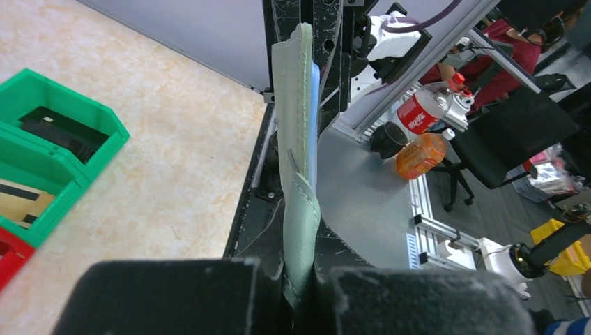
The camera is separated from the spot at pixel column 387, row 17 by 46.3 cm.
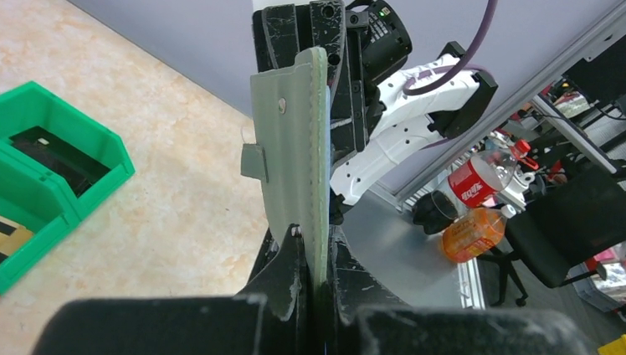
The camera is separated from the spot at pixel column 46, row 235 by 44.2 cm.
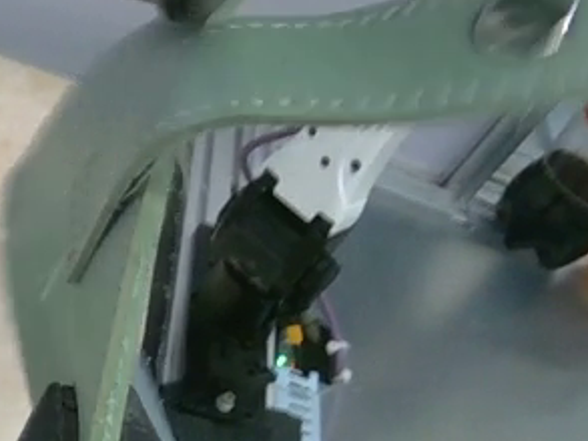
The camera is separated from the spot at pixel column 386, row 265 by 86.1 cm.
